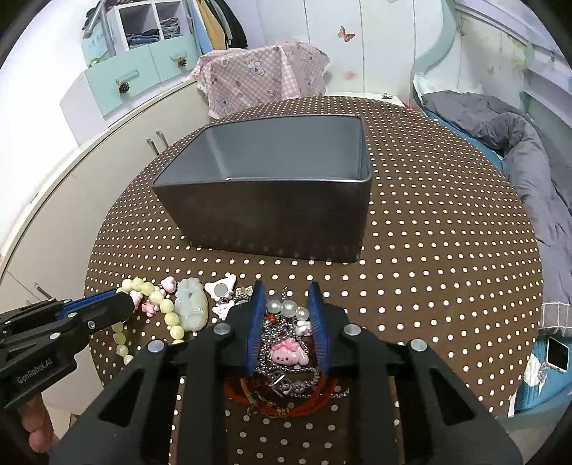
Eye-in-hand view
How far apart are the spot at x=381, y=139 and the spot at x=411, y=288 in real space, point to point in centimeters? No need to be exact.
~21 cm

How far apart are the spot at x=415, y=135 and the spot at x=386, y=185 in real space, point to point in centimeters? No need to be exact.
~14 cm

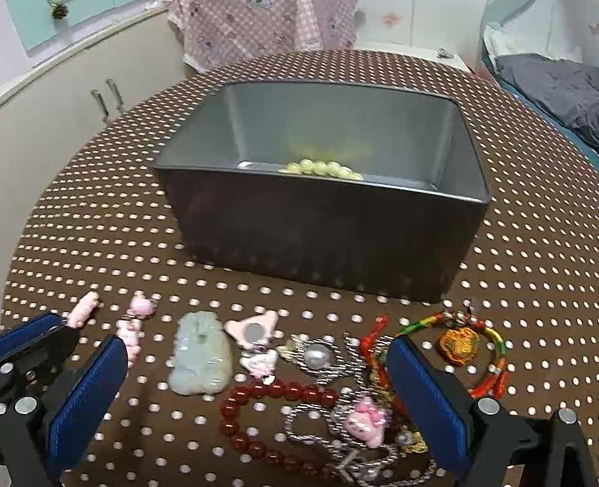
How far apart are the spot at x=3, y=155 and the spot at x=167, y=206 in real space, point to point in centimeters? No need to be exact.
~60 cm

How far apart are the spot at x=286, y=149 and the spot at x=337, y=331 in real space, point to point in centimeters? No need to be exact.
~13 cm

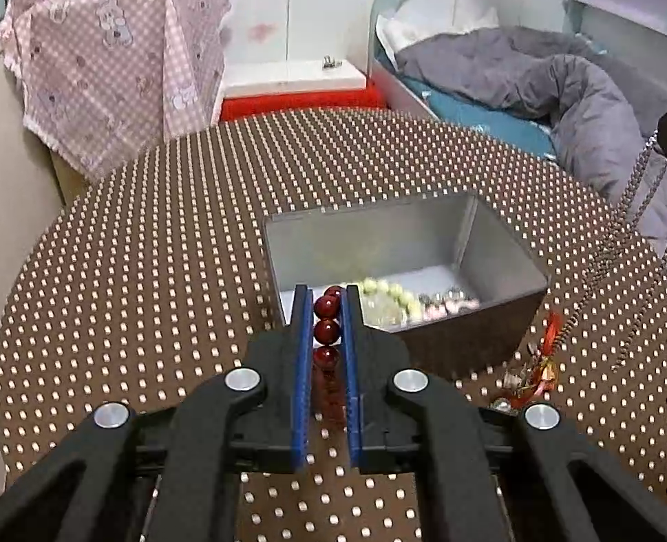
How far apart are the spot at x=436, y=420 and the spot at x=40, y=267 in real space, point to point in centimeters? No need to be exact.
~33 cm

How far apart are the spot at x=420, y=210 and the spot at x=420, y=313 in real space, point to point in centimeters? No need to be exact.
~7 cm

